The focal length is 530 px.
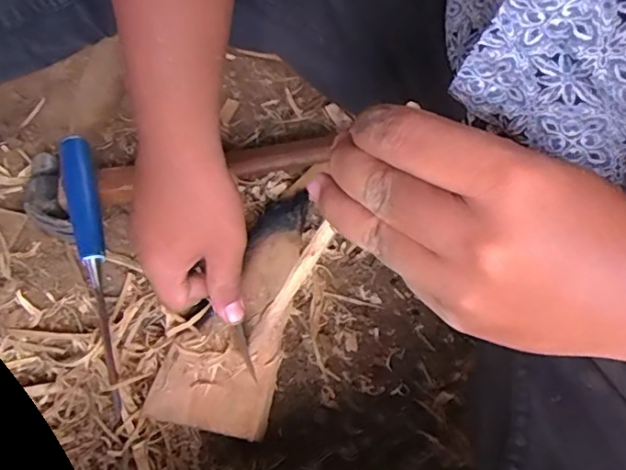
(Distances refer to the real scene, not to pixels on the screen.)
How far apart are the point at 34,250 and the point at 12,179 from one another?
0.282ft

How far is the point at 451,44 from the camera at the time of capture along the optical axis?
285 mm

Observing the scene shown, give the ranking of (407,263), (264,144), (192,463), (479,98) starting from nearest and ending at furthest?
(407,263) < (479,98) < (192,463) < (264,144)

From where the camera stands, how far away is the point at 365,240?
0.229 metres

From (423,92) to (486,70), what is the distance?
0.101m

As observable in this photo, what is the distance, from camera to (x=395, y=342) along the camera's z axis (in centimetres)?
43.4

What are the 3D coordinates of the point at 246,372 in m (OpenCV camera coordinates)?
(-0.050, 0.102, 0.398)

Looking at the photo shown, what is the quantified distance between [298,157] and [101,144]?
200 mm

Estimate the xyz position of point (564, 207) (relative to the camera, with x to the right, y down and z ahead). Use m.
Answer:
(0.087, -0.009, 0.185)

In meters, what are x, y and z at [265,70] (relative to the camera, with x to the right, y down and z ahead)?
(-0.050, -0.174, 0.564)

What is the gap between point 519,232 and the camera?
18.2cm

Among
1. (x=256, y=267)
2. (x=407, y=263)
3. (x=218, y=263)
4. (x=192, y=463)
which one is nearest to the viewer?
(x=407, y=263)

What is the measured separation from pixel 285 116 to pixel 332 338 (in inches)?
9.27

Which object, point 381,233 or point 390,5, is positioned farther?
point 390,5

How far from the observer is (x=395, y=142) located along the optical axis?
199 millimetres

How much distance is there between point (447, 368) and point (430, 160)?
275 mm

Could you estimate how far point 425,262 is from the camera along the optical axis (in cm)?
20.7

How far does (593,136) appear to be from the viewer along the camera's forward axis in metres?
0.242

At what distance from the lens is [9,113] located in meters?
0.556

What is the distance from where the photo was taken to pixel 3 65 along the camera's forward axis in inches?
19.07

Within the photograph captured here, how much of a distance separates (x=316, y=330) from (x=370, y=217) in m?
0.224

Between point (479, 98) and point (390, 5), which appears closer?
point (479, 98)
